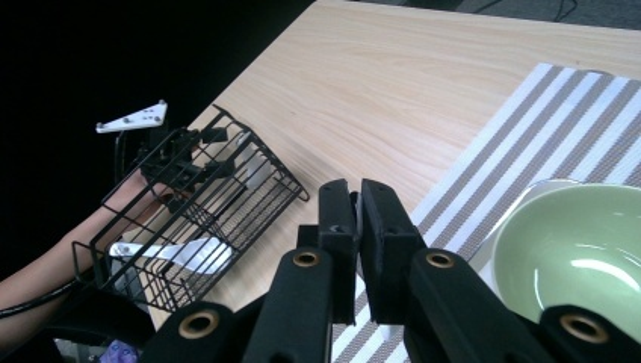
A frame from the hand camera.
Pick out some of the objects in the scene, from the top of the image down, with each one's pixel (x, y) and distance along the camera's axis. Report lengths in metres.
- striped placemat: [561, 121]; 0.322 m
- green bowl: [579, 244]; 0.240 m
- white spoon: [206, 254]; 0.379 m
- white plate: [481, 260]; 0.282 m

